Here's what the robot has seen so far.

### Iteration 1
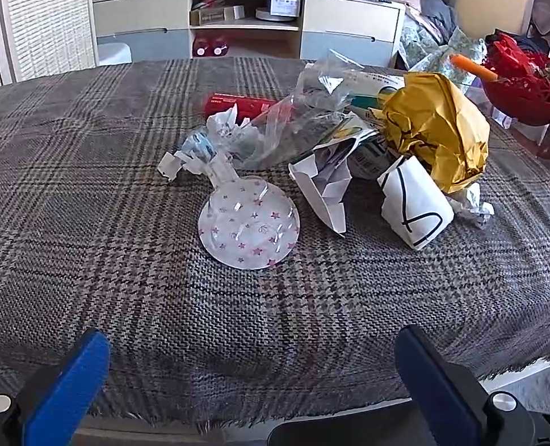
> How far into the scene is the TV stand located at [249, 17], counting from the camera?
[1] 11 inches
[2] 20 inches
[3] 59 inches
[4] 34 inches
[3]
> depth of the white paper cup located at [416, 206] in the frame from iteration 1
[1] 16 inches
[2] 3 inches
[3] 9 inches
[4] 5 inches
[3]

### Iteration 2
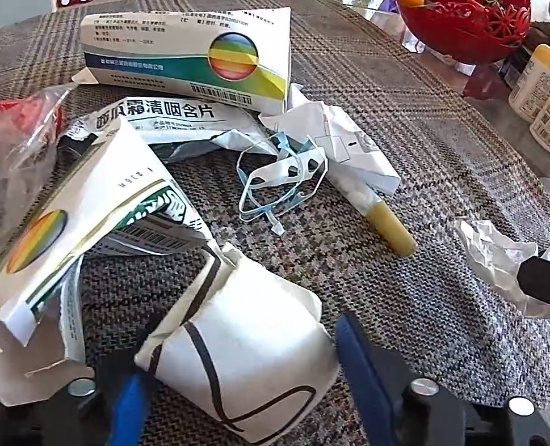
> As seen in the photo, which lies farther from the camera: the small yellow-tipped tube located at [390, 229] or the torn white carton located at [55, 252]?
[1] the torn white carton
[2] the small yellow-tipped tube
[2]
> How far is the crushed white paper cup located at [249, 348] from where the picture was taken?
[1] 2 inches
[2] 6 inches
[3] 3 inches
[3]

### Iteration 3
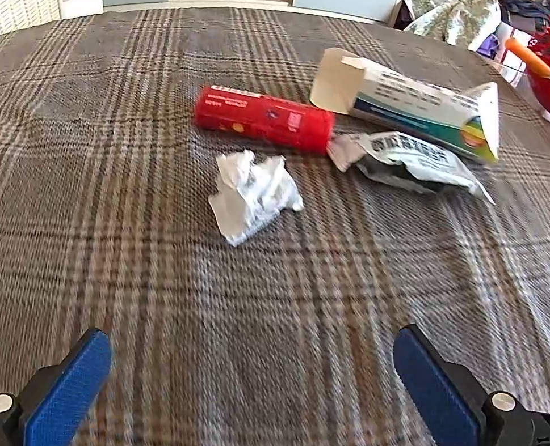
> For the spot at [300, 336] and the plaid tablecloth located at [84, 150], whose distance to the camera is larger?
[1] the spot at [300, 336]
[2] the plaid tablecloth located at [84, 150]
[2]
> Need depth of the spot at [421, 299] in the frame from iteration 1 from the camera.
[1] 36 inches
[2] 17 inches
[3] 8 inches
[3]
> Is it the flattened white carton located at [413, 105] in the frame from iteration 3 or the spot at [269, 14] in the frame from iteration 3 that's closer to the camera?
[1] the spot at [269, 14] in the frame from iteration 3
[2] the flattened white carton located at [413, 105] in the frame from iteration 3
[2]
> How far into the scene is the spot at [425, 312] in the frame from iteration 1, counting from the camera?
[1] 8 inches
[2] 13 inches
[1]
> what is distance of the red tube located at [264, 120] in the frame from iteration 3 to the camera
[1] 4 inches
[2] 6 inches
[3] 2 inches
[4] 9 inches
[4]
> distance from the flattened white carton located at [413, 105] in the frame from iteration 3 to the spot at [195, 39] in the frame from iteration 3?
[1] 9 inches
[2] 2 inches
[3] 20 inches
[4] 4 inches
[1]
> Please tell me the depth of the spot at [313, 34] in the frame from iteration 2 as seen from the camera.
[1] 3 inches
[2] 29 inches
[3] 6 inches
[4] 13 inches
[4]
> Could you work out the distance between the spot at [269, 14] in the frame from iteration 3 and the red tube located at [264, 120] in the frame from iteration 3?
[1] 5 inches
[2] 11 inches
[2]
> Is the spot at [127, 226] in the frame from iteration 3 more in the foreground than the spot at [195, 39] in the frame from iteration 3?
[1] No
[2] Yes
[2]
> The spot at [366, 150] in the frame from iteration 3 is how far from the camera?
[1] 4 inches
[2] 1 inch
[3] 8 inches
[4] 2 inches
[3]
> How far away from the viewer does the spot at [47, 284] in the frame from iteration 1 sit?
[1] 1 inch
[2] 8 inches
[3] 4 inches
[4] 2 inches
[2]
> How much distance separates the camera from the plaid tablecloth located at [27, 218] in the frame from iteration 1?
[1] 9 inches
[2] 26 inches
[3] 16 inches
[1]
